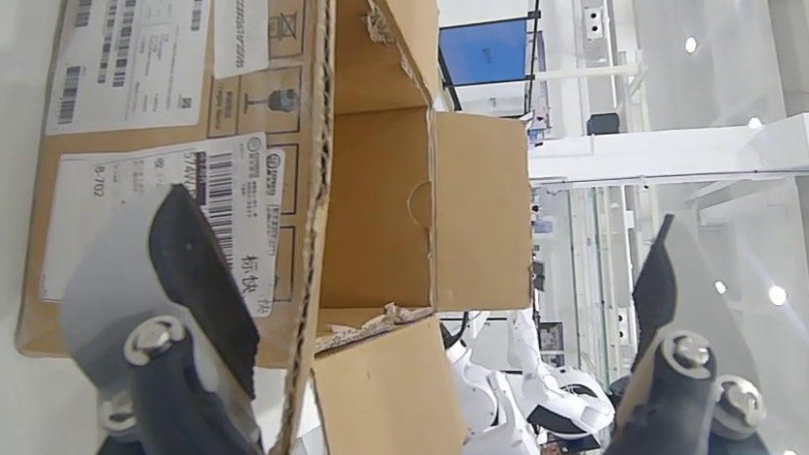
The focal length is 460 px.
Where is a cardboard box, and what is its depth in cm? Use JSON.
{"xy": [254, 56], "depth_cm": 22.2}
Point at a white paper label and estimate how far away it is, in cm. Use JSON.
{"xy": [130, 67], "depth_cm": 23.6}
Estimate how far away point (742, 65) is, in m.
4.90
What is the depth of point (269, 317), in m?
0.20
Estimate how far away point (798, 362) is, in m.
4.55
